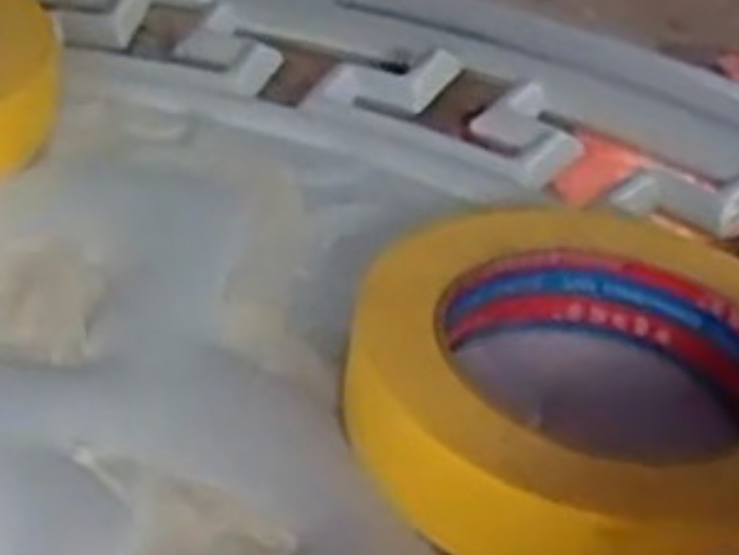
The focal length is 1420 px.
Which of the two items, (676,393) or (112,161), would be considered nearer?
(676,393)

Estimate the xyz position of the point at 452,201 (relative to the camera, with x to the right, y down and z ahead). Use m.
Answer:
(0.024, -0.023, 0.429)

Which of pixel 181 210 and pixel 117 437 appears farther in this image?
pixel 181 210

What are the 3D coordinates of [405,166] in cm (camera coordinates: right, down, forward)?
(1.1, -3.4, 44.2)

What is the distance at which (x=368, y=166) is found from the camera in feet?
1.442

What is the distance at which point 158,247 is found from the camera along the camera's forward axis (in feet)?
1.281

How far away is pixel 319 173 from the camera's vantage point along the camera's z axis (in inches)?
17.02

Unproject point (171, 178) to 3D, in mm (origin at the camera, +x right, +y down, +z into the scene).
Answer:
(-60, -30, 425)

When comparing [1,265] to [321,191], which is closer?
[1,265]

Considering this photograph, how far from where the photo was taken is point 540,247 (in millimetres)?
363

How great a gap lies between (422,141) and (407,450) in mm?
172

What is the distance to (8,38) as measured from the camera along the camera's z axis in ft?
1.384

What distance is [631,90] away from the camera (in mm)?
501

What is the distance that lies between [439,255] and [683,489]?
91 millimetres

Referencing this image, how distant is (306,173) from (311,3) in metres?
0.109

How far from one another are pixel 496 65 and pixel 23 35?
16.9 cm

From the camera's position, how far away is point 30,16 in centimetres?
43.4

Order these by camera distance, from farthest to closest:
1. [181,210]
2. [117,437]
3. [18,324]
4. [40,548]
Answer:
[181,210] → [18,324] → [117,437] → [40,548]

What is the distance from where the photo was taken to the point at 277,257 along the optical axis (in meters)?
0.391

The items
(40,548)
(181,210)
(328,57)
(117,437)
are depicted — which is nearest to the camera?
(40,548)

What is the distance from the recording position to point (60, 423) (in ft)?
1.054

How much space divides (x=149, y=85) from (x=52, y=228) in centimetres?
8.8

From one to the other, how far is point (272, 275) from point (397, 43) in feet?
0.510
